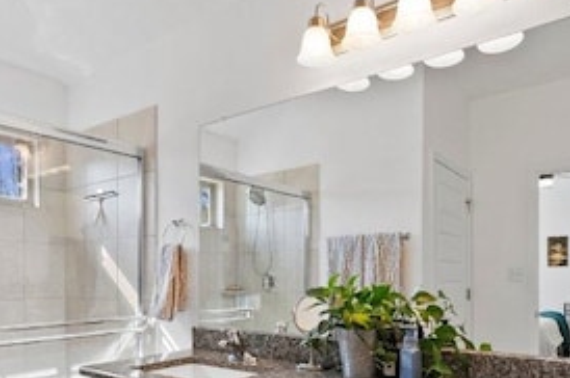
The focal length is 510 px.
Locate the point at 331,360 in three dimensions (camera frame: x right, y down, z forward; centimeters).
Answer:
(17, 63, 176)

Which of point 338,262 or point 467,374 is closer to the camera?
point 467,374

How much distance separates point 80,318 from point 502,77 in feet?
7.77

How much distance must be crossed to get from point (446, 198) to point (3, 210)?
228 centimetres

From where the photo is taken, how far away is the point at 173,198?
8.36 feet

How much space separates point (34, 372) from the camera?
2.63 meters

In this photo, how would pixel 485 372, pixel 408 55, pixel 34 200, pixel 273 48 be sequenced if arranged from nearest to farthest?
pixel 485 372
pixel 408 55
pixel 273 48
pixel 34 200

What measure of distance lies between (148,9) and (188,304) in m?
1.42

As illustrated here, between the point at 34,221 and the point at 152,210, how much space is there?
2.35ft

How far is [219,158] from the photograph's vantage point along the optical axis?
94.2 inches

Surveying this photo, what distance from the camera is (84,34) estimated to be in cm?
290

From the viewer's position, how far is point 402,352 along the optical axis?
147 cm

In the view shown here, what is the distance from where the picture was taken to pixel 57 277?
111 inches

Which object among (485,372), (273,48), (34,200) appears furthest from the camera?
(34,200)

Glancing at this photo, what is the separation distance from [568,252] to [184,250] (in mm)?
1647

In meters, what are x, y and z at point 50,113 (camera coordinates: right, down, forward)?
(-1.39, -0.41, 3.21)

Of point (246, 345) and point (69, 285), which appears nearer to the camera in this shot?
point (246, 345)

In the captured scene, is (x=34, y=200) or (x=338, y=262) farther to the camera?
(x=34, y=200)

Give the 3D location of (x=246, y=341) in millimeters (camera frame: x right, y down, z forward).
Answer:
(-165, 668, 2110)

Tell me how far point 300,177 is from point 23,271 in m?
1.69

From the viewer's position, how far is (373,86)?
6.38 feet

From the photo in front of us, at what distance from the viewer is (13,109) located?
3.02 meters

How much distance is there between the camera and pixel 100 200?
2.83 metres
